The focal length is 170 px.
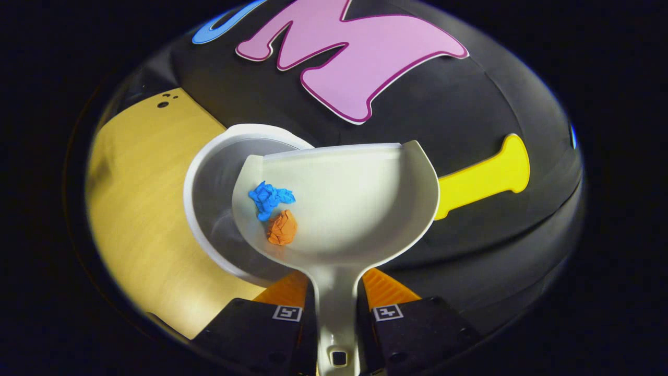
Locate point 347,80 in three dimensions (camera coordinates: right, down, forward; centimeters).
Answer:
(2.1, -21.0, 21.8)

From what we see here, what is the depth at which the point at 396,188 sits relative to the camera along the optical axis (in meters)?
0.16

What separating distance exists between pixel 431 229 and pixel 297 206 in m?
0.44

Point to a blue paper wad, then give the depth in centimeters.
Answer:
(270, 198), 15.4 centimeters

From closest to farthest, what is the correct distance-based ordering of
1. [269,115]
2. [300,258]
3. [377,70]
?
[300,258], [377,70], [269,115]

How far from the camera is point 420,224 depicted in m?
0.12

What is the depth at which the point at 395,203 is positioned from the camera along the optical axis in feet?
0.50

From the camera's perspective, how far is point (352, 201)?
0.16 meters

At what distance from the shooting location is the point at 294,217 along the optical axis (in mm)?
156

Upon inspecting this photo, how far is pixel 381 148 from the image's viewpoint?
166 millimetres

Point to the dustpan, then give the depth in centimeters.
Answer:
(355, 203), 15.7 centimeters

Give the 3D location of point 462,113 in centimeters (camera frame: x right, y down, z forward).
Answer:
(21.8, -15.3, 18.9)

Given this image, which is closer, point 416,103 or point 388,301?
point 388,301

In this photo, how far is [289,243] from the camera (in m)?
0.15

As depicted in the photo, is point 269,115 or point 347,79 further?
point 269,115

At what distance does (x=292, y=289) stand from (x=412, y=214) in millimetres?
123

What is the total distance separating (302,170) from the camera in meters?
0.17

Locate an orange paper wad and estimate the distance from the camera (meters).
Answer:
(282,227), 0.144 meters

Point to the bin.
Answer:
(209,156)

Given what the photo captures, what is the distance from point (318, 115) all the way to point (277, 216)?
240mm

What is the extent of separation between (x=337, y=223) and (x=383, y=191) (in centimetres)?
5.7
